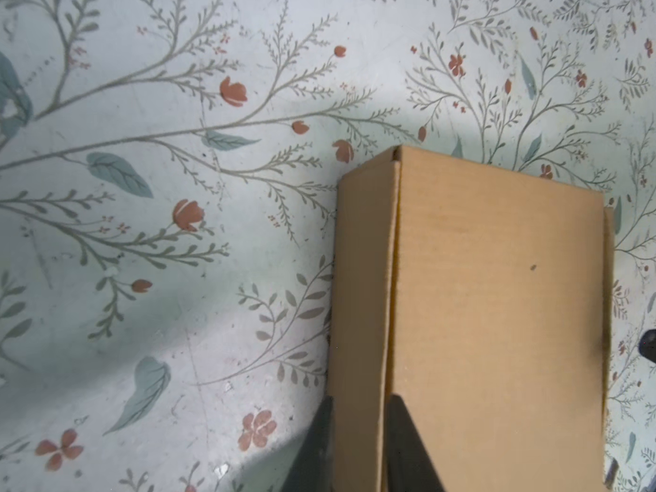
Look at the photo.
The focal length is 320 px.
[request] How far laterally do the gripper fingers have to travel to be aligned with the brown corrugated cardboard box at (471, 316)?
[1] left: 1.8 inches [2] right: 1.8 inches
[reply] [2]
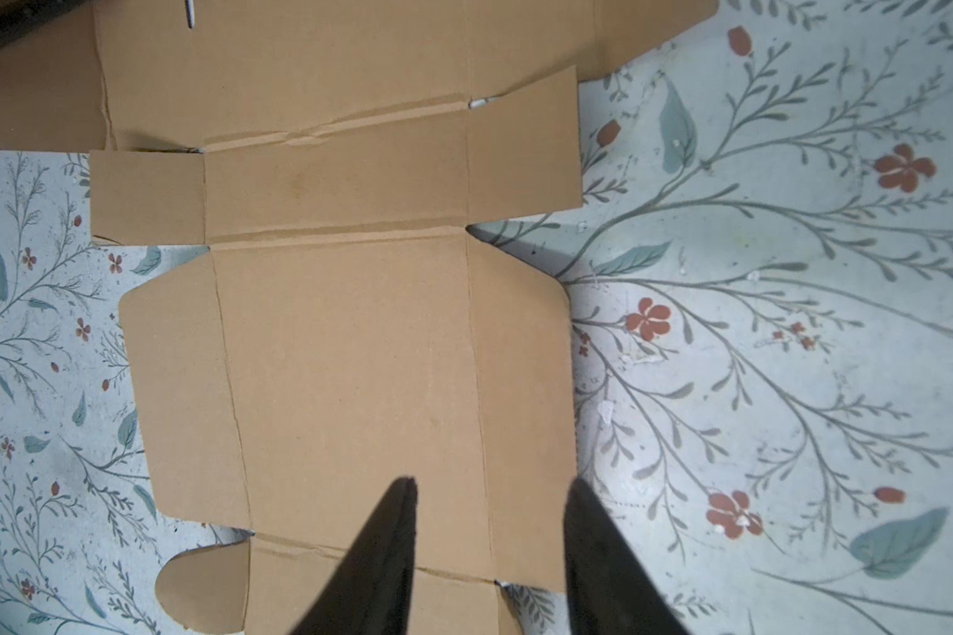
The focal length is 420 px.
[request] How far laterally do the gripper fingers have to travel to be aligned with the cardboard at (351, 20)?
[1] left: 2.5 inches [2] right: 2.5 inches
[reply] [1]
